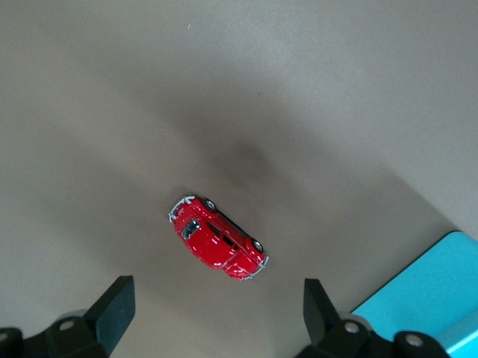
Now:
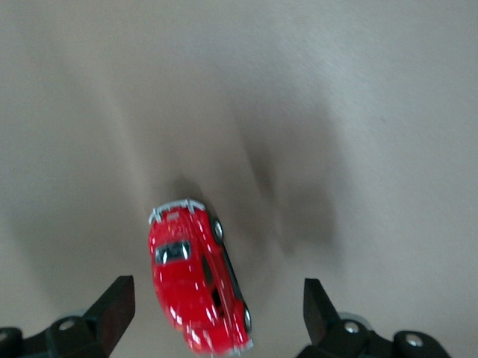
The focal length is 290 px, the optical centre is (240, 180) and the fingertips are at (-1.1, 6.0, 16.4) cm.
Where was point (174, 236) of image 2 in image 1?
[187, 221]
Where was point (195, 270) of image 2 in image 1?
[208, 232]
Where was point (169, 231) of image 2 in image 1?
[183, 220]
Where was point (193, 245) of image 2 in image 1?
[199, 220]
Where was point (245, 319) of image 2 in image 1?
[256, 246]
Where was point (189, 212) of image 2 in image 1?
[188, 204]
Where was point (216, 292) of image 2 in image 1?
[226, 237]
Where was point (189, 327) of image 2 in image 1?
[225, 266]
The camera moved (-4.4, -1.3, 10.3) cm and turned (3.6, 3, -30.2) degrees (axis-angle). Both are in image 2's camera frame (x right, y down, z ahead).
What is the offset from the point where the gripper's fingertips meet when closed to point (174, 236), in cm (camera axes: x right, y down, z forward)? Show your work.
Same point in image 1: (187, 221)
Lens distortion: small
With the camera's turn undone = (187, 221) rotated by (-3.6, -3, 30.2) degrees = (153, 203)
Parallax in y = 203 − 236 = -33 px
Pixels from centre = 203 − 180 = 23 px
Depth = (focal length × move down − pixels from centre × move ahead) / parallax = (290 × (-1.3) − 23 × 10.3) / (-33) = (-377 − 236.9) / (-33) = -613.9 / (-33) = 18.6 cm
Right of the camera = (x − centre x) × depth / focal length = (174 − 240) × 18.6 / 290 = -4.2 cm
Down from the camera = (y − centre y) × depth / focal length = (236 − 180) × 18.6 / 290 = 3.6 cm
Offset = (right, down, depth) − fingertips = (-4.2, 3.6, 18.6) − (-1.1, 6.0, 16.4) = (-3.1, -2.4, 2.2) cm
Is that point where the fingertips would close? no
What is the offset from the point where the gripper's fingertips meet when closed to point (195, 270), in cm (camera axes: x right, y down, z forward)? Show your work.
Same point in image 1: (208, 232)
Lens distortion: small
With the camera's turn undone = (208, 232) rotated by (-3.6, -3, 30.2) degrees = (166, 223)
Parallax in y = 223 − 270 = -47 px
Pixels from centre = 223 − 180 = 43 px
Depth = (focal length × move down − pixels from centre × move ahead) / parallax = (290 × (-1.3) − 43 × 10.3) / (-47) = (-377 − 442.9) / (-47) = -819.9 / (-47) = 17.4 cm
Right of the camera = (x − centre x) × depth / focal length = (195 − 240) × 17.4 / 290 = -2.7 cm
Down from the camera = (y − centre y) × depth / focal length = (270 − 180) × 17.4 / 290 = 5.4 cm
Offset = (right, down, depth) − fingertips = (-2.7, 5.4, 17.4) − (-1.1, 6.0, 16.4) = (-1.6, -0.6, 1.0) cm
Is that point where the fingertips would close? maybe
